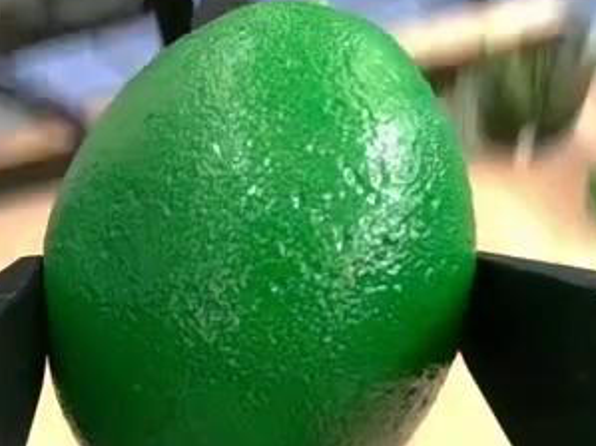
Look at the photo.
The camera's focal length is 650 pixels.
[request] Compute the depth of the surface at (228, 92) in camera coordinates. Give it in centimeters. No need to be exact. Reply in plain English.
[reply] The camera is separated from the surface at (228, 92) by 9 centimeters.
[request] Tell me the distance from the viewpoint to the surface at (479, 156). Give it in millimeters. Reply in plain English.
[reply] Relative to the camera, the surface at (479, 156) sits at a depth of 650 millimeters.
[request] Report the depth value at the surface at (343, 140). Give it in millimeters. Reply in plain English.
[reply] In camera coordinates, the surface at (343, 140) has a depth of 86 millimeters.
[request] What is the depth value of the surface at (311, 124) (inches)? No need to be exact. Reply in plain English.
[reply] The surface at (311, 124) appears at a camera distance of 3 inches.
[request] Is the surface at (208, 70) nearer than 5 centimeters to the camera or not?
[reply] no
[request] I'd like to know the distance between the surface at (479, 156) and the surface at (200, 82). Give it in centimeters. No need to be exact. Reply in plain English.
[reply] Measured in 3D, the distance from the surface at (479, 156) to the surface at (200, 82) is 59 centimeters.
